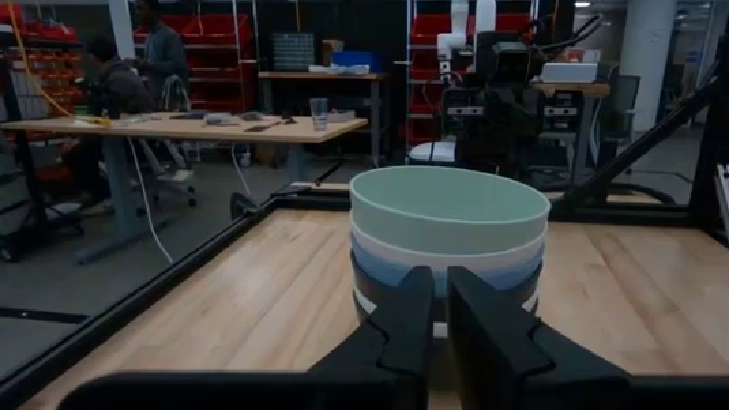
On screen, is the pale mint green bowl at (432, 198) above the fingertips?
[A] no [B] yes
B
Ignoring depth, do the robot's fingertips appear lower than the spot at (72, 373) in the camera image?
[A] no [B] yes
A
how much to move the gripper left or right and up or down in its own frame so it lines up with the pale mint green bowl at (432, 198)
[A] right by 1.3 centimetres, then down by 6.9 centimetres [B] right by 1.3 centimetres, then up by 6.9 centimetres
A
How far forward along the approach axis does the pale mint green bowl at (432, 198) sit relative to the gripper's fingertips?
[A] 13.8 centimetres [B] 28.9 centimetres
B
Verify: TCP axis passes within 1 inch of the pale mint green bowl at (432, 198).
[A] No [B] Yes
A
